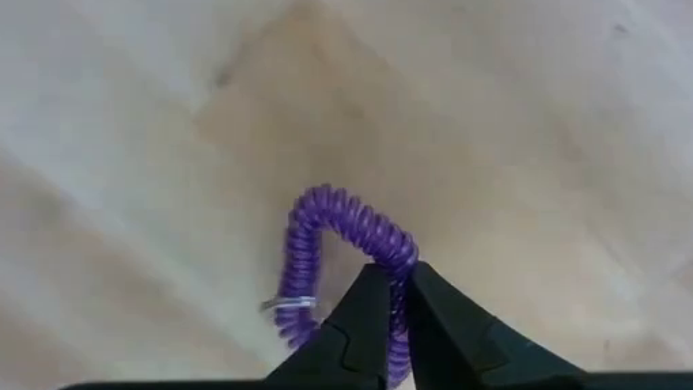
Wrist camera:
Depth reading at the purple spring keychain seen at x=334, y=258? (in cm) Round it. 12 centimetres.
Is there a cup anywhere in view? No, there isn't.
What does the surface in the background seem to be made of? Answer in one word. Wood
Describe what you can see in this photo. A purple coiled loop with a small metal ring on it is at the dark fingers of a gripper, which reach in from the bottom edge. Behind it is a blurry, pale surface with light brown patches that looks like wood.
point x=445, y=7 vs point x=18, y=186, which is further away Point x=18, y=186.
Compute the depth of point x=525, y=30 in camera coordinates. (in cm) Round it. 10 centimetres.
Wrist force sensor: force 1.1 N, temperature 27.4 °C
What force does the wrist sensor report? 1.1 N
